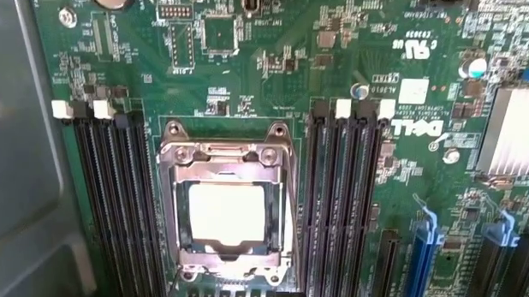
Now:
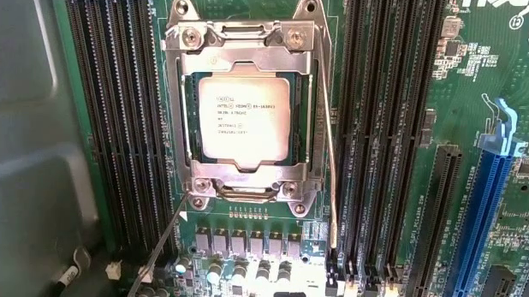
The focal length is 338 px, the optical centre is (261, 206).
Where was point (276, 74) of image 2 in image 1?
[253, 182]
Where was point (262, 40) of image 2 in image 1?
[241, 157]
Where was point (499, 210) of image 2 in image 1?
[431, 275]
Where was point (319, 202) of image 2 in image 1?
[290, 273]
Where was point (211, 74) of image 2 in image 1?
[199, 182]
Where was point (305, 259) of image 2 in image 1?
out of view
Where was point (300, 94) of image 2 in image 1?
[273, 197]
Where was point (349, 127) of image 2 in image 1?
[313, 219]
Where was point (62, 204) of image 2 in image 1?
[68, 284]
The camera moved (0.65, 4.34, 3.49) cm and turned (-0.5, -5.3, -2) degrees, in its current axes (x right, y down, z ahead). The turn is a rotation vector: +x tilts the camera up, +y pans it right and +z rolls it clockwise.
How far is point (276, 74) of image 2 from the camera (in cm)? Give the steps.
Match in image 1: (253, 182)
Lens distortion: small
Without the rotation = (253, 182) rotated by (0.5, 5.3, 2) degrees = (285, 179)
Parallax in y = 179 - 74 = 105 px
Pixels from centre = 179 - 206 = -27 px
Depth = (focal length × move down - pixels from centre × move ahead) / parallax = (338 × 4.34 - (-27) × 3.49) / 105 = (1466.92 - (-94.23)) / 105 = 1561.15 / 105 = 14.9 cm
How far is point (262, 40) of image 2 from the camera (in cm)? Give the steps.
Match in image 1: (241, 157)
Lens distortion: small
Without the rotation = (241, 157) rotated by (0.5, 5.3, 2) degrees = (274, 154)
Parallax in y = 154 - 40 = 114 px
Pixels from centre = 154 - 206 = -52 px
Depth = (focal length × move down - pixels from centre × move ahead) / parallax = (338 × 4.34 - (-52) × 3.49) / 114 = (1466.92 - (-181.48)) / 114 = 1648.4 / 114 = 14.5 cm
